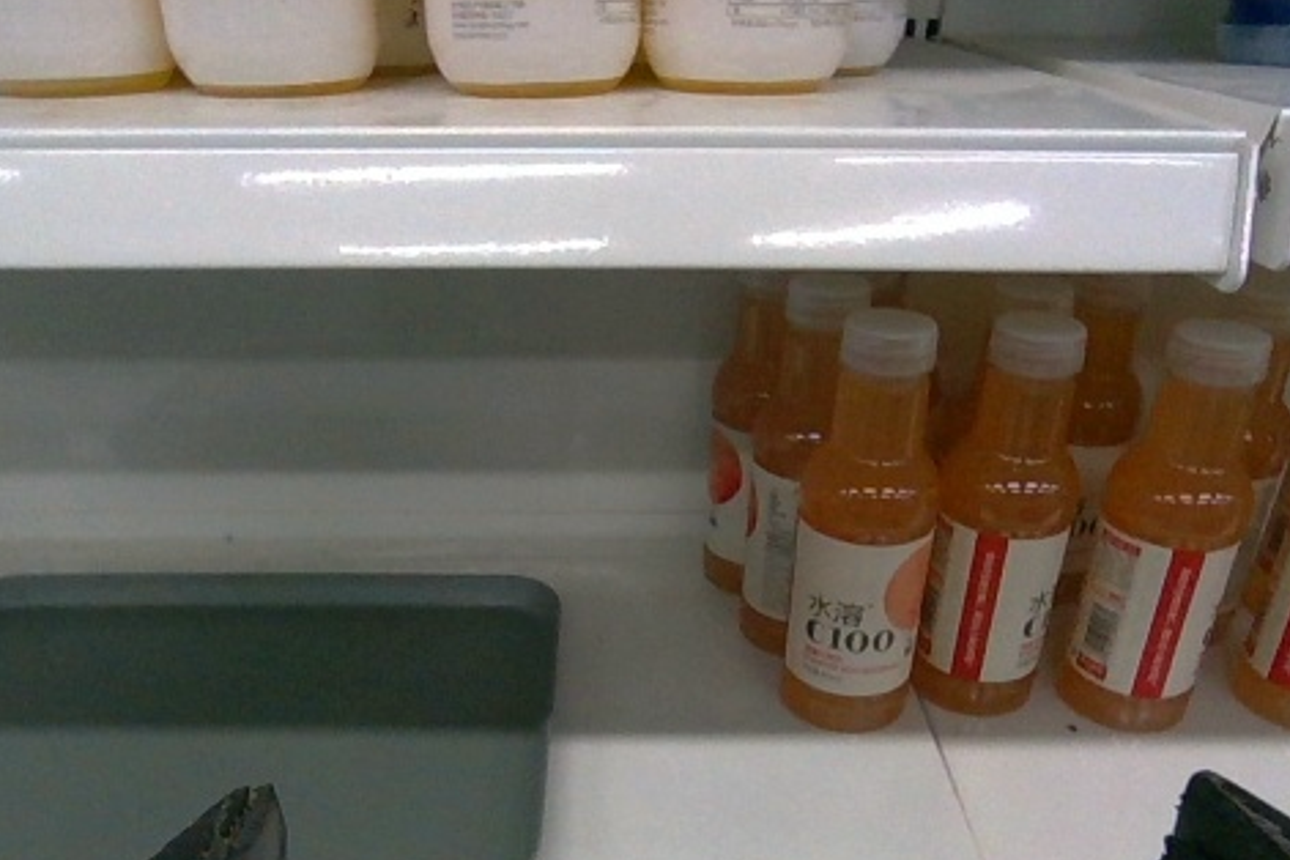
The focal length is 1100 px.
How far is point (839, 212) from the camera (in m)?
0.257
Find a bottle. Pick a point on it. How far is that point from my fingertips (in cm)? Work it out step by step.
Where the fingertips would meet: pixel (708, 808), depth ≈ 10.1 cm
Bottle: pixel (1179, 499), depth ≈ 48.3 cm
Forward = object depth − fingertip depth = 48.3 − 10.1 = 38.2 cm
Right of the fingertips ≈ 24.2 cm
Down from the fingertips ≈ -5.0 cm
Straight-line distance = √(forward² + right² + down²) = √(38.2² + 24.2² + (-5.0)²) = 45.5 cm
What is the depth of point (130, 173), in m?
0.248
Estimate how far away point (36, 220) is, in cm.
25.2
